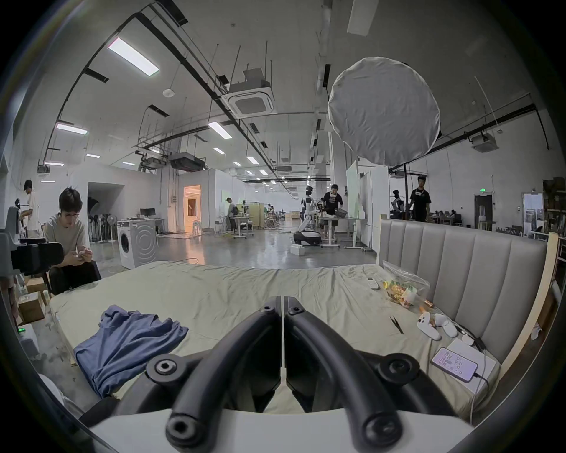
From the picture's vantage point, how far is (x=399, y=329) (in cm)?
42.6

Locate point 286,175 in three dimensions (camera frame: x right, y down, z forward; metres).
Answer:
(0.153, -2.513, 7.941)

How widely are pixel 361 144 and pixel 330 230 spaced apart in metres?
3.219

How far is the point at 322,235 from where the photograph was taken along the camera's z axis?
478.6 centimetres

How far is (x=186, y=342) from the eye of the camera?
1.325 feet

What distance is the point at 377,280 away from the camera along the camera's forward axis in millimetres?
856

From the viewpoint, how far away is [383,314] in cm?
53.7

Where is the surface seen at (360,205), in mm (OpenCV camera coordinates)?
(1897, -513, 3788)

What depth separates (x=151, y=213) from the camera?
6.006 metres

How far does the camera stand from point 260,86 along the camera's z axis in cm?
251.4

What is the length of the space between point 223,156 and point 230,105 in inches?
207.76

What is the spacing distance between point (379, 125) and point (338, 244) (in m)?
3.414

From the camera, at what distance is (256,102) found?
2.916 m

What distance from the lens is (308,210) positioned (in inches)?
167.12

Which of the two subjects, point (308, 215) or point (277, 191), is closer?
point (308, 215)

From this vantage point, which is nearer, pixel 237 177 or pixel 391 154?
pixel 391 154

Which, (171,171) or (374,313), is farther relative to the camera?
(171,171)

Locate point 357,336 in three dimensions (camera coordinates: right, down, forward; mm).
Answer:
(249, 368, 449)

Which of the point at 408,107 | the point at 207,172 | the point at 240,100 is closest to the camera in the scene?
the point at 408,107

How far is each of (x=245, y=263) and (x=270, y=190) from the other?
17.452 feet

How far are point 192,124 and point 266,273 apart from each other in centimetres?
773.7

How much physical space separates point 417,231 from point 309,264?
2.229 metres

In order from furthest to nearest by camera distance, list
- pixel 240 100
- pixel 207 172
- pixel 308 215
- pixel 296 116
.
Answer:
pixel 207 172
pixel 296 116
pixel 308 215
pixel 240 100
